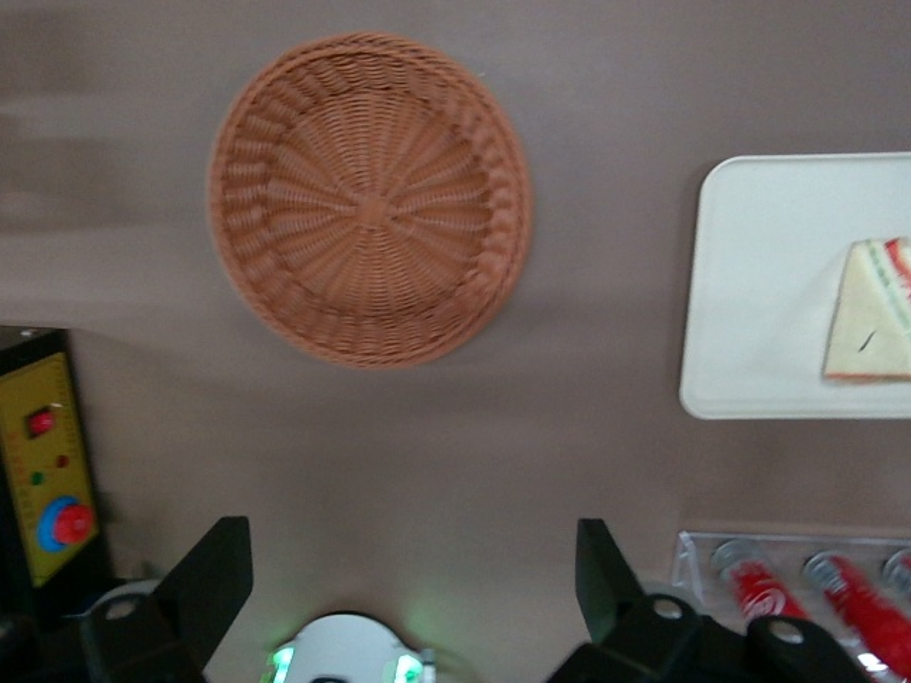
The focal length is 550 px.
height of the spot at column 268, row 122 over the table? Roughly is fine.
0.03 meters

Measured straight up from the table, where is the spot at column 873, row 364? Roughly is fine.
0.03 meters

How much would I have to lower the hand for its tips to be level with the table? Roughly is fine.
0.42 meters

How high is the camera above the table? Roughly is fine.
0.56 meters

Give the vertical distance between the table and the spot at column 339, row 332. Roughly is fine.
0.03 meters

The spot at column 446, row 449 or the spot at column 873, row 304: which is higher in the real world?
the spot at column 873, row 304

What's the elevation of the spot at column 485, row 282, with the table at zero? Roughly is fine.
0.04 meters

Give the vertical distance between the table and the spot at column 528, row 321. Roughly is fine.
0.00 meters

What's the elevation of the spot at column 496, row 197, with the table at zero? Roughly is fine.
0.03 meters

